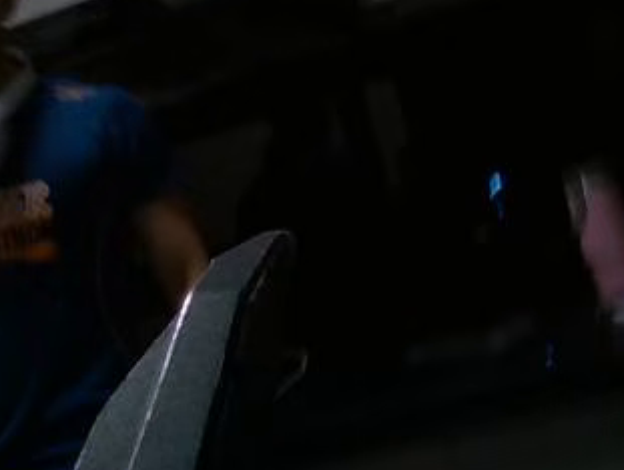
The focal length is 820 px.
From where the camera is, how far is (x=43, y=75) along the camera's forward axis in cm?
118.9

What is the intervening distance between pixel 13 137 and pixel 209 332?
3.391 feet

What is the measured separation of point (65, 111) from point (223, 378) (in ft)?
3.412

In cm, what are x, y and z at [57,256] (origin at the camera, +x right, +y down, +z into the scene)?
(-30.6, 2.1, 103.1)

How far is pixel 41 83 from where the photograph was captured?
3.577 feet

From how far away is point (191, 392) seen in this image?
8.0 cm

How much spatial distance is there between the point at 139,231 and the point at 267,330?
3.339ft

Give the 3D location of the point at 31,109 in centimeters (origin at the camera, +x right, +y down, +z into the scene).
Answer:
(-35.5, -16.3, 106.1)

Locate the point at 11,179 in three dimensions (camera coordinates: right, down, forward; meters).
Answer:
(-0.366, -0.072, 1.036)

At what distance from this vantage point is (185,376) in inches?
3.24

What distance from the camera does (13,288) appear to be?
103.3cm

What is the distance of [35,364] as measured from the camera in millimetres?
1035

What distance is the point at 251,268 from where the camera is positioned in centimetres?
9.6

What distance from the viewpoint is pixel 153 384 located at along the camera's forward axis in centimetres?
8.4

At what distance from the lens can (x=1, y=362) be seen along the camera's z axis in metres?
1.038
